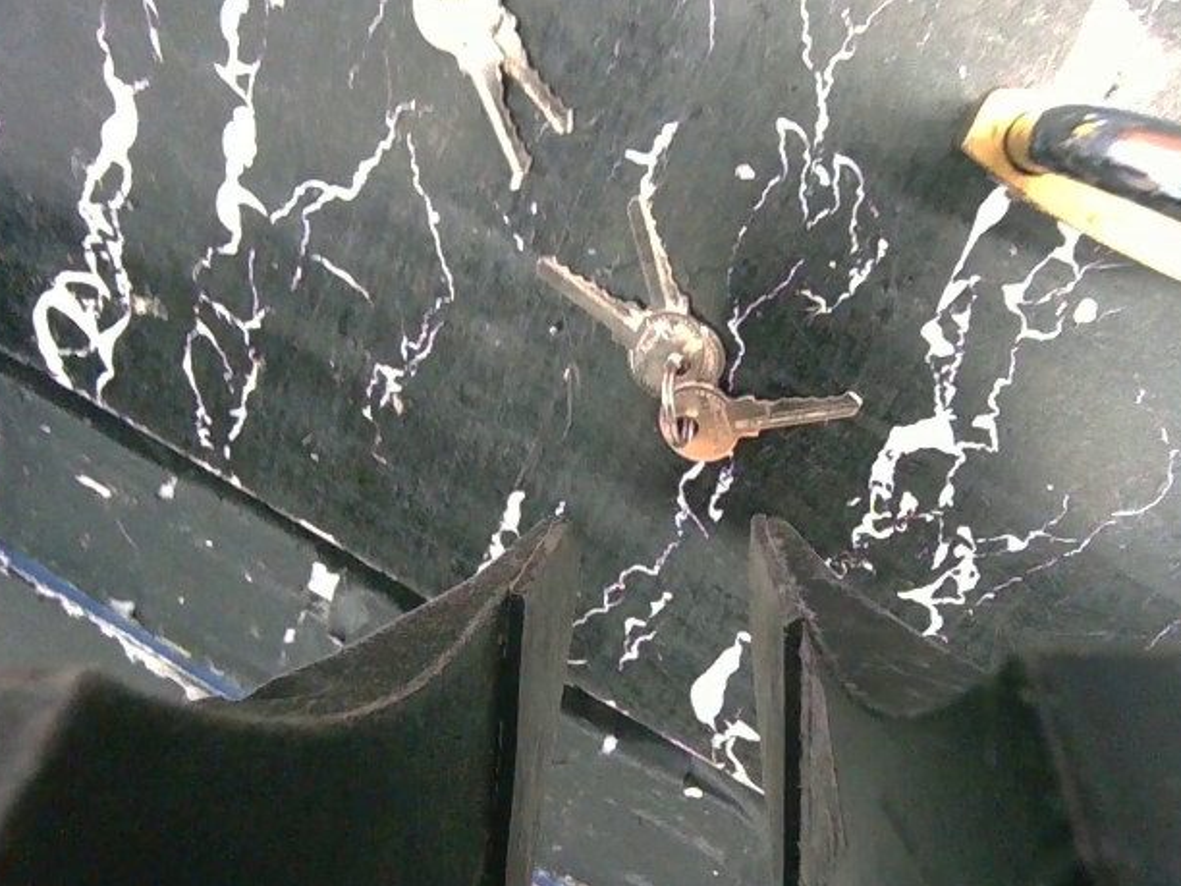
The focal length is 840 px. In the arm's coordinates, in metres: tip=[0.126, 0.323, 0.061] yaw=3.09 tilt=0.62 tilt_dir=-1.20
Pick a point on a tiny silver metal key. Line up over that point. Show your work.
Tiny silver metal key: at (464, 22)
Spot straight below the gripper: (718, 458)
Gap right in the image ≈ -0.054 m
Gap up in the image ≈ 0.091 m
Image right, in the arm's axes = (cos(yaw), sin(yaw)) = (cos(3.09), sin(3.09)) = (-0.999, 0.052)
Image up, in the arm's axes = (-sin(yaw), cos(yaw)) = (-0.052, -0.999)
Move = gap right × image right + gap up × image up = -0.054 × (-0.999, 0.052) + 0.091 × (-0.052, -0.999) = (0.049, -0.094) m
Target = tip + move = (0.126, 0.323) + (0.049, -0.094) = (0.175, 0.229) m
Length of the move = √(0.049² + (-0.094)²) = 0.106 m
Lined up already (within 0.02 m)? 0.106 ≥ 0.02, so no
